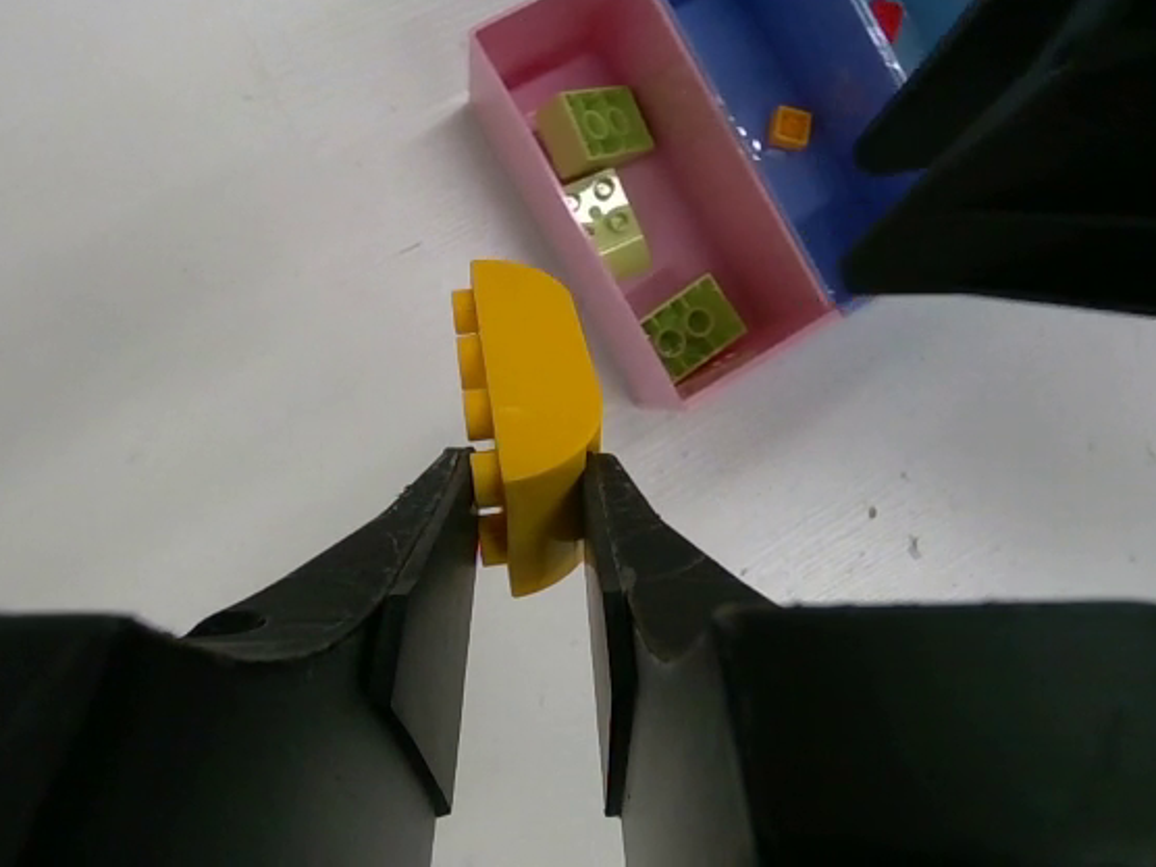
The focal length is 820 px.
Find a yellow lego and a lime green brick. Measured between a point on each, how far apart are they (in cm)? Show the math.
Yellow lego: pixel (533, 398), depth: about 14.0 cm
Lime green brick: pixel (591, 129), depth: about 36.3 cm
Gap across the image: about 11.6 cm
Depth gap = 36.3 - 14.0 = 22.3 cm
Straight-line distance = sqrt(gap across the image^2 + depth gap^2) = sqrt(11.6^2 + 22.3^2) = 25.1 cm
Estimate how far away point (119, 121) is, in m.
0.356
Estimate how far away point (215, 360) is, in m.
0.357
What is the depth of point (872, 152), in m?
0.267
